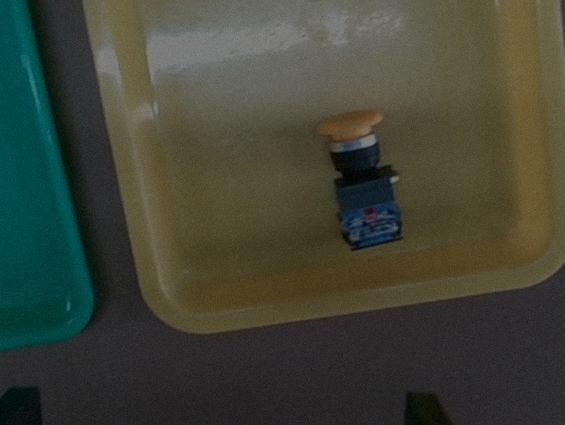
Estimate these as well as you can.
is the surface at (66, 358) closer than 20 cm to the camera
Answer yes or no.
No
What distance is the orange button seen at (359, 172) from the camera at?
36.3 cm
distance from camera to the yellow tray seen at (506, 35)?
36.5 cm
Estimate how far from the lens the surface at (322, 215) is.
39.4 cm
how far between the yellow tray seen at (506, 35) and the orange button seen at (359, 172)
12.0 cm
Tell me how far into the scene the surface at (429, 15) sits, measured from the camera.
36.6 cm
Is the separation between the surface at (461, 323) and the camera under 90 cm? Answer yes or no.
Yes
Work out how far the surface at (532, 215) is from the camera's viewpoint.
38.3 cm
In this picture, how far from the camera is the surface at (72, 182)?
39.0 cm
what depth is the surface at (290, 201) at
39.2 cm
